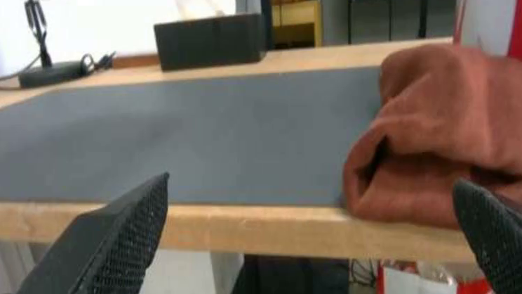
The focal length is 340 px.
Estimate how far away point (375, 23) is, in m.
2.541
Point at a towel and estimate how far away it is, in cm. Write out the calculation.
Location: (462, 127)
Opposite edges: (452, 228), (470, 48)
Span in pixels = √((470 − 452)² + (228 − 48)²) = 181 px
Real span ≈ 10.7 cm
Depth = focal length × real span / span in pixels = 340 × 10.7 / 181 = 20.1 cm
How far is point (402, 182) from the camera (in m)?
0.196
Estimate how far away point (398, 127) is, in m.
0.192
